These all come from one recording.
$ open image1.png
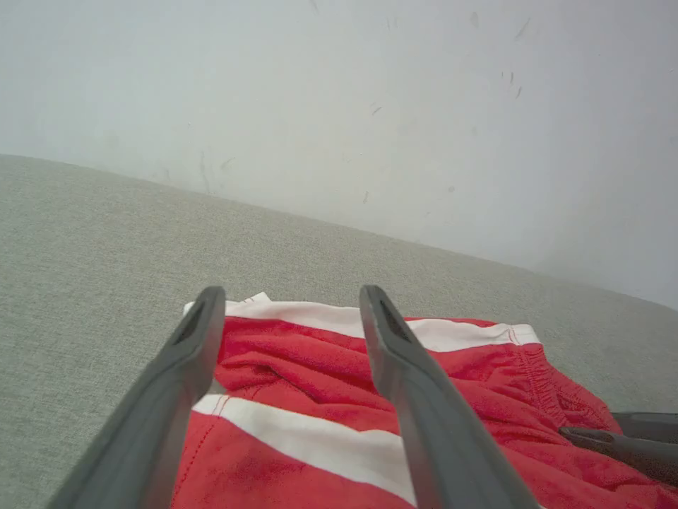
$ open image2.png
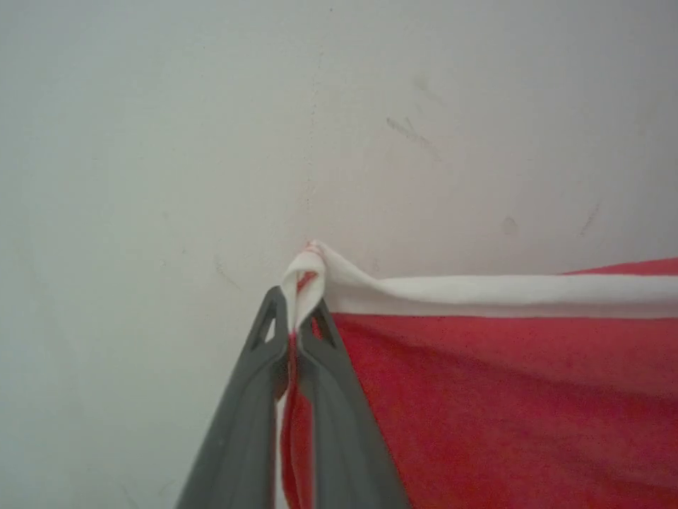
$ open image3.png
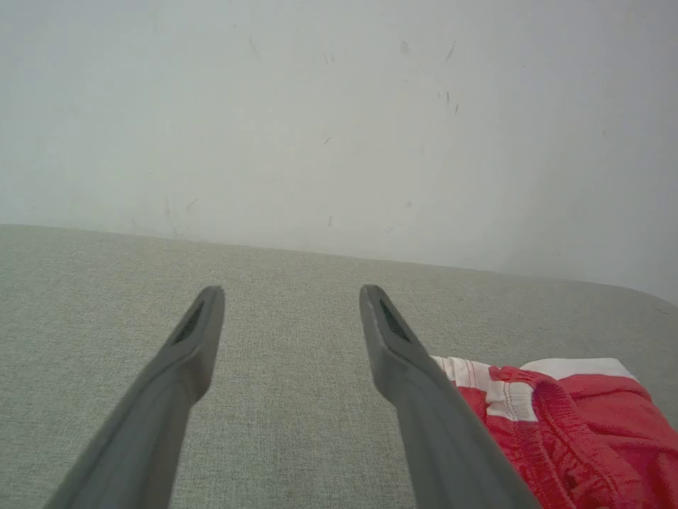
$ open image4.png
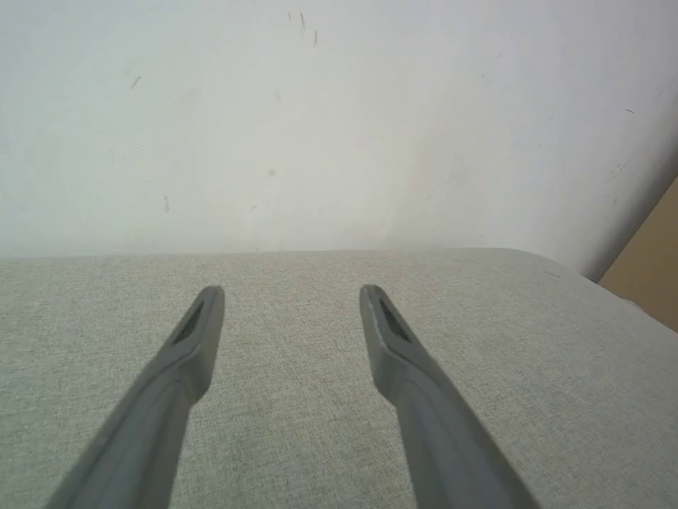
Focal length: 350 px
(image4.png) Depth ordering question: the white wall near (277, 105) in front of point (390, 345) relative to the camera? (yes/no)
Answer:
no
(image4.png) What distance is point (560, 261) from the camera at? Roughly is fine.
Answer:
87cm
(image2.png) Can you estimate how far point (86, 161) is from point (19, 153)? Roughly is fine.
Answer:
4cm
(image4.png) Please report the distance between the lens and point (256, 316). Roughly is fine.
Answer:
23cm
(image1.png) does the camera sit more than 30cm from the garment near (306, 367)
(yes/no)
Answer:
no
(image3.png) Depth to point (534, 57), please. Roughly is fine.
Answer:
50cm
